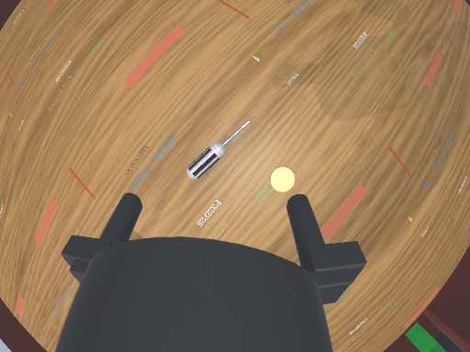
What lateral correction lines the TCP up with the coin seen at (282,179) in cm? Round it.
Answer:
6 to the right
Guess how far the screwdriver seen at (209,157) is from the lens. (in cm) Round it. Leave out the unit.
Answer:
21
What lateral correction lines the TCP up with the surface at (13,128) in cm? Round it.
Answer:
35 to the left
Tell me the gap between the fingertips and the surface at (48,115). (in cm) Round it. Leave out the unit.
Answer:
29
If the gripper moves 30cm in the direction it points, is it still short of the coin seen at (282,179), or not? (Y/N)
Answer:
N
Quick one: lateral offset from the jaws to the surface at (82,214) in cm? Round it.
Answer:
18 to the left
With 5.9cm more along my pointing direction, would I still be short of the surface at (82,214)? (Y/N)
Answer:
Y
